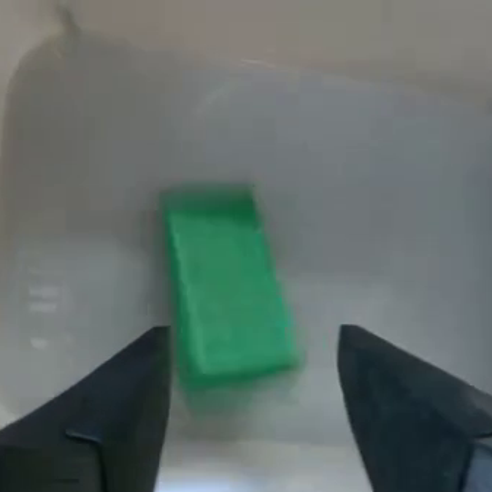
What does the green block measure across?
31 mm
So how long's the green block?
61 mm
So how far is the white plastic bin at 444,130 from the green block at 232,330?
102 mm
